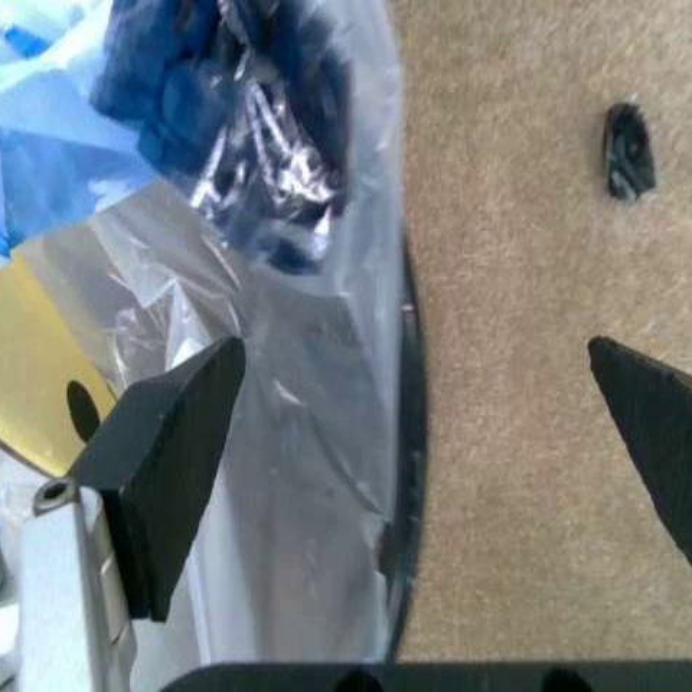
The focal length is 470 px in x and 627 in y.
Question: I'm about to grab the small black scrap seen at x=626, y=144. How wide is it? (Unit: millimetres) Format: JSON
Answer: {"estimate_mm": 32}

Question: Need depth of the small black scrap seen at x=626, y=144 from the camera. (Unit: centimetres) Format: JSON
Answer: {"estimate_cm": 33.6}

